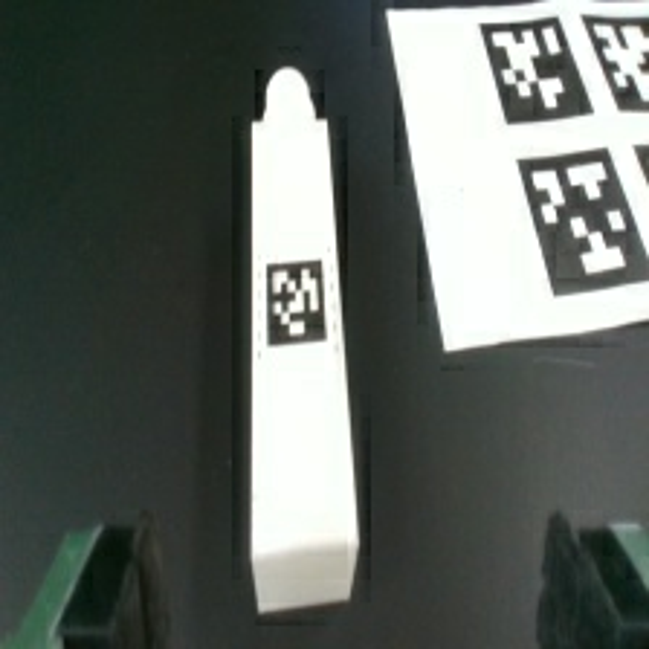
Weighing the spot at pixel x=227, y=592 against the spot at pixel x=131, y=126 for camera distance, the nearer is the spot at pixel x=227, y=592.
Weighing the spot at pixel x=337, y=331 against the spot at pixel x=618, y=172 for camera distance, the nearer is the spot at pixel x=337, y=331.
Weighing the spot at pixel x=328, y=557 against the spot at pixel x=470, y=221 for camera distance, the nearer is the spot at pixel x=328, y=557.
